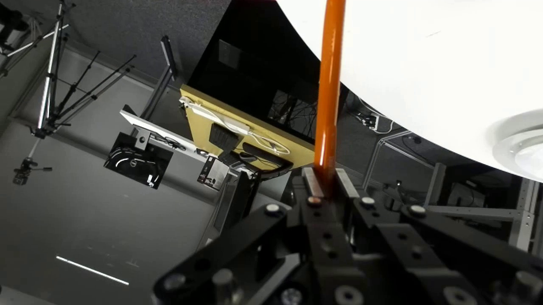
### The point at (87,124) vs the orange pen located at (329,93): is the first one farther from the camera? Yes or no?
yes

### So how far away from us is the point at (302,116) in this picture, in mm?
It's roughly 2386 mm from the lens.

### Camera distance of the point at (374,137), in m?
Its depth is about 2.641 m.

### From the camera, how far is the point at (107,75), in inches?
It's roughly 137.2 in from the lens.

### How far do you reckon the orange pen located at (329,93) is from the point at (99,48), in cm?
That's roughly 383.2 cm.

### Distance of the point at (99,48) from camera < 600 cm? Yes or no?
yes

